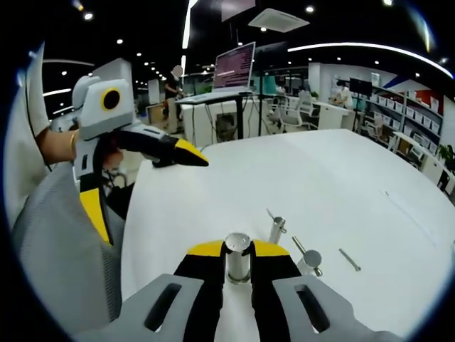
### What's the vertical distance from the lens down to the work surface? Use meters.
The camera is at 0.189 meters.

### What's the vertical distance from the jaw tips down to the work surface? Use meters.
The tips are 0.070 meters up.

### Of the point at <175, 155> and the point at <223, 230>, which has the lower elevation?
The point at <223, 230> is lower.

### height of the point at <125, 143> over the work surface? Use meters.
Its height is 0.146 meters.

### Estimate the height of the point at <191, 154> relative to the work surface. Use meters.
Its height is 0.119 meters.

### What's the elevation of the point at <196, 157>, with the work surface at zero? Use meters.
It's 0.114 meters up.

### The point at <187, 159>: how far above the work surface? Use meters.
Its height is 0.113 meters.

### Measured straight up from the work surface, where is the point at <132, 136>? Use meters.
It's 0.152 meters up.

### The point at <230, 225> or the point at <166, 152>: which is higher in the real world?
The point at <166, 152> is higher.

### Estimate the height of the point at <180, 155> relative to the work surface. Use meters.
It's 0.118 meters up.

